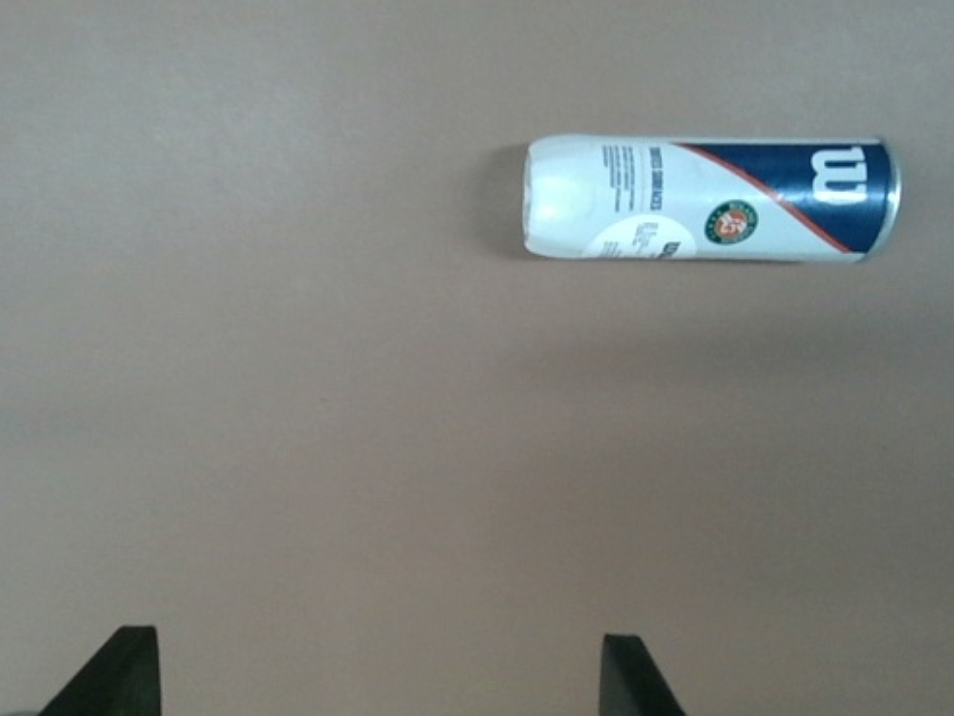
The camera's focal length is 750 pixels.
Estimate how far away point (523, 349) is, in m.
0.541
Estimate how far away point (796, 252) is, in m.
0.453
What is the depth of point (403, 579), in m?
0.601
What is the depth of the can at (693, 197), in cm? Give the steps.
Actual size ~ 21.5 cm
Opposite edges: (525, 196), (898, 200)
Apparent size = sqrt((898 - 525)**2 + (200 - 196)**2) = 373 px
Distance = focal length * actual size / apparent size = 750 * 21.5 / 373 = 43.2 cm
